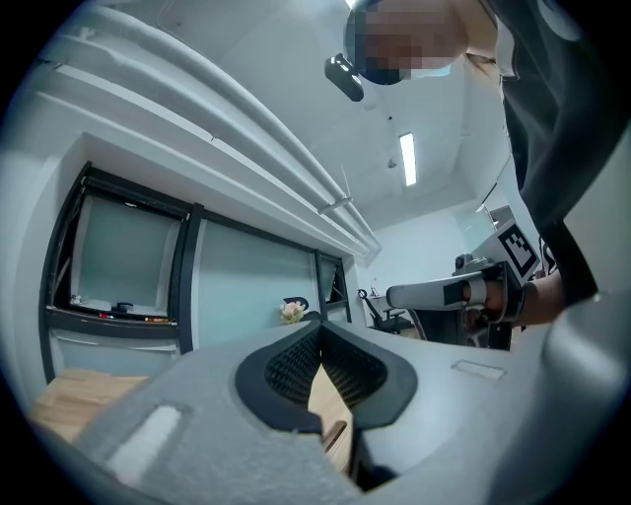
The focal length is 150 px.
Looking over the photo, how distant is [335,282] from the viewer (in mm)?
2921

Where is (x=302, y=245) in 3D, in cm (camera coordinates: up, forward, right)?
(8.2, 207.3, -23.0)

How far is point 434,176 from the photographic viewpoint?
2.819 m

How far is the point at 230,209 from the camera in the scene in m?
1.102

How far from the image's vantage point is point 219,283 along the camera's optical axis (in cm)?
106.7

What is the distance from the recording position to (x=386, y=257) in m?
3.377

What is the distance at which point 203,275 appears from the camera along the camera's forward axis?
974mm

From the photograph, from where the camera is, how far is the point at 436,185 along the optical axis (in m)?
2.941

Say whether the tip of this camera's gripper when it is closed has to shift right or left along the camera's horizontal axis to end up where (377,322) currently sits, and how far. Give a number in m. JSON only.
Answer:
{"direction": "right", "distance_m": 0.943}

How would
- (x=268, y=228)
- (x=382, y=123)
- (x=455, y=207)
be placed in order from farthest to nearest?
(x=455, y=207) → (x=382, y=123) → (x=268, y=228)

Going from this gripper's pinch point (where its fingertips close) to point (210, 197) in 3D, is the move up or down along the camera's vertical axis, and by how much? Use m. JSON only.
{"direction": "up", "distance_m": 0.444}

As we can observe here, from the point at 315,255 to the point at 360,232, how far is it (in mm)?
914

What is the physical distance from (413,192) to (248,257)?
3.928 metres

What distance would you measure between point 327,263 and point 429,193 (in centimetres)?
307.6

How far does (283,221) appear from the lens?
1418mm

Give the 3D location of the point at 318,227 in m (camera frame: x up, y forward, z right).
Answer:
(0.321, 2.005, 0.005)

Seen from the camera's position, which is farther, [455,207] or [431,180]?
[431,180]

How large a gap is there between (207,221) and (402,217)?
12.551 ft

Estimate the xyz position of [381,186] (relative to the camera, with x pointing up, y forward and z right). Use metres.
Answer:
(1.453, 3.080, 1.413)

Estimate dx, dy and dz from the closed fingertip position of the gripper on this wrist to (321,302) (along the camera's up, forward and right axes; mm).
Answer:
(-687, 1966, 39)

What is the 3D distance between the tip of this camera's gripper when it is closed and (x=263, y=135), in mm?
1174

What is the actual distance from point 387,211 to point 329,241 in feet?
7.606

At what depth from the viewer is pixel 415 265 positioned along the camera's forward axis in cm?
295.4

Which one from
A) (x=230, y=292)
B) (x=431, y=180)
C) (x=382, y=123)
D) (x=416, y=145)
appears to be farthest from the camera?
(x=431, y=180)

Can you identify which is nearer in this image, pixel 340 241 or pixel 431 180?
pixel 340 241

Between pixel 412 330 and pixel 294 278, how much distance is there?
91.97 inches

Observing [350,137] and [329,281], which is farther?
[329,281]
